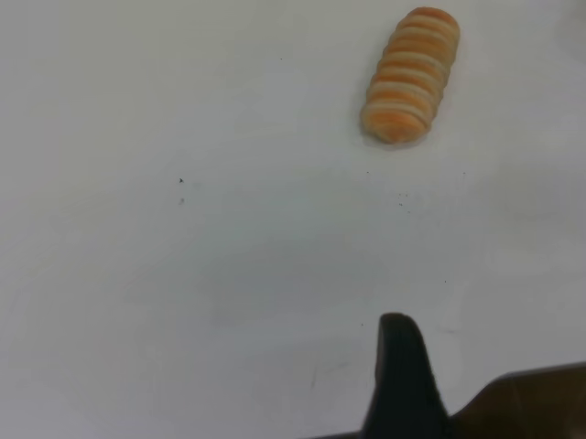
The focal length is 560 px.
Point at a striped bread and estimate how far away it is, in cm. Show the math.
Pixel: (409, 80)
Edges: (379, 63), (443, 87)
Span in the image = √((443 - 379)² + (87 - 63)²) = 68 px
Actual span ≈ 5.7 cm
Depth = focal length × actual span / span in the image = 560 × 5.7 / 68 = 46.9 cm
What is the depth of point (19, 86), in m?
0.551
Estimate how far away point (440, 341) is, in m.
0.397
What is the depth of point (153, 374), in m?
0.399
